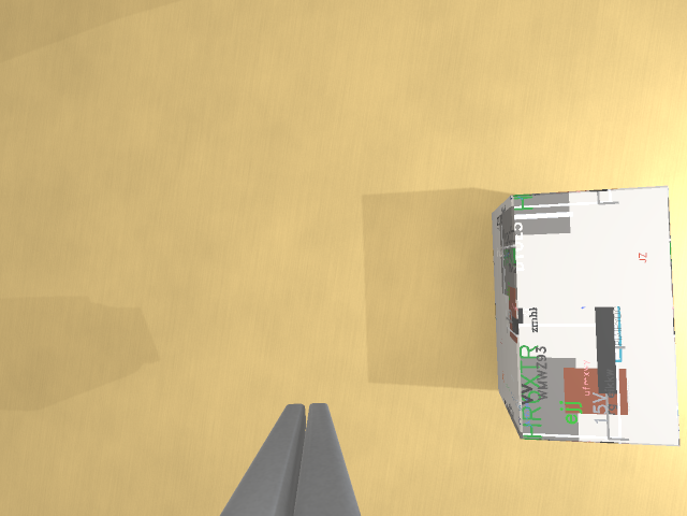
(1) How far does the box at [587, 316] lie from the point of view of this shot?
Solution: approximately 165 millimetres
(2) Guess how far pixel [192, 205] is from the lens.
Solution: approximately 272 millimetres
(3) How far back from the lens is pixel [295, 160]?
Solution: approximately 259 millimetres
(4) Q: distance between the box at [587, 316] and pixel [380, 454]?
Solution: approximately 138 millimetres
(5) Which one is less deep in the scene, pixel [545, 418] or pixel [685, 186]?
Solution: pixel [545, 418]
(6) What's the length of the vector from pixel [216, 502] to pixel [342, 58]?
Solution: approximately 268 millimetres
(7) How far is pixel [380, 454] from where the picture was taken?
Solution: approximately 247 millimetres
(8) How far away from the viewer does pixel [216, 502] sit?
Solution: approximately 267 millimetres
